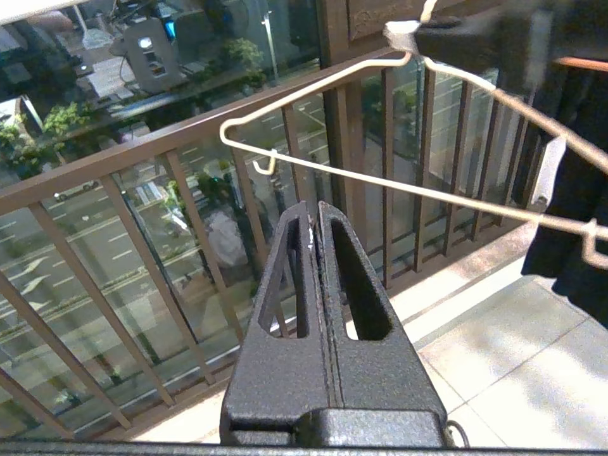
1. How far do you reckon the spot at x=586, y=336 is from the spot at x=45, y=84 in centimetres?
~173.2 centimeters
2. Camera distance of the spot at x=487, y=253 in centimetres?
~152.9 centimeters
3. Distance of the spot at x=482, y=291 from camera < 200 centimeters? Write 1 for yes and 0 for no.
1
